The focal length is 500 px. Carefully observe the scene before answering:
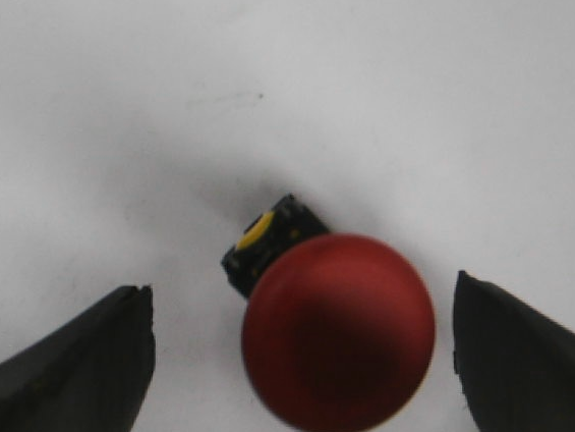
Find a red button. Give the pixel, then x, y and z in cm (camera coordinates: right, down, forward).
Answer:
[334,331], at (0.9, 2.2, 9.6)

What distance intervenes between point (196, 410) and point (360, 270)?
10.3 centimetres

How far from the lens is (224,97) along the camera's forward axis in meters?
0.162

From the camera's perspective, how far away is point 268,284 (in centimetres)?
9.8

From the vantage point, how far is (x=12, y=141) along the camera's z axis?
0.155 m

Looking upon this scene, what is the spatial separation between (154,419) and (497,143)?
0.498ft

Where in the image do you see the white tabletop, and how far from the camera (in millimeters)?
[436,102], 173 millimeters

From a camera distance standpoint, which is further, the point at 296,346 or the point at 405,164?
the point at 405,164

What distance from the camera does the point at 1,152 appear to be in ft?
0.509

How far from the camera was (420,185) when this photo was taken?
175 millimetres

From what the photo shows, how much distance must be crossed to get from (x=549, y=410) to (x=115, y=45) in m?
0.148

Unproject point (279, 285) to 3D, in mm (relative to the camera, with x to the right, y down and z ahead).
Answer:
(-2, 13, 96)

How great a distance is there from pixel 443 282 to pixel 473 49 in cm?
8.3

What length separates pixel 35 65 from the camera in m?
0.154

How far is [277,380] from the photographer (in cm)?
9.5

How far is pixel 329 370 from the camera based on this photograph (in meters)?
0.096

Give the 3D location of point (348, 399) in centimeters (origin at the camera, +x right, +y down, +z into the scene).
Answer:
(1.2, 3.5, 9.7)

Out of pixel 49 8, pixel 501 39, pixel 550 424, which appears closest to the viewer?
pixel 550 424
